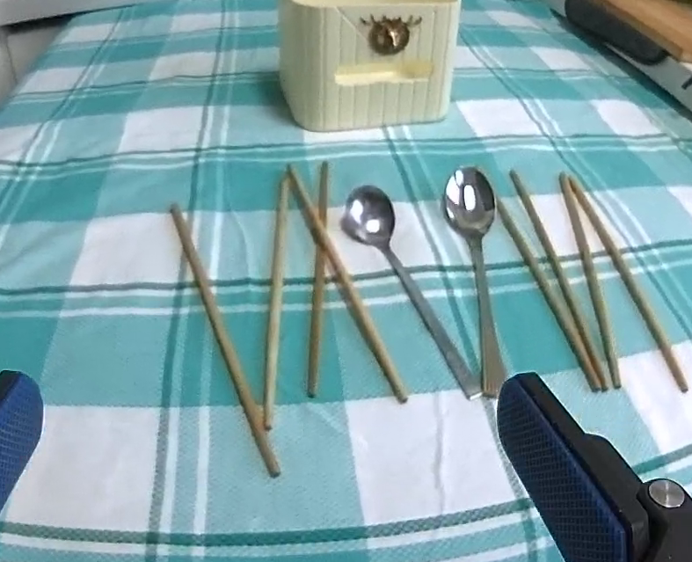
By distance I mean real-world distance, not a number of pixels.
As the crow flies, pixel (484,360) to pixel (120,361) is 8.5 inches.
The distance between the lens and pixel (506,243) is 15.7 inches.
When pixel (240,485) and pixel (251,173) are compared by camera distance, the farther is pixel (251,173).
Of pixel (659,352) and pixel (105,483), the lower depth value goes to pixel (105,483).
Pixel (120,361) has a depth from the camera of 11.8 inches.
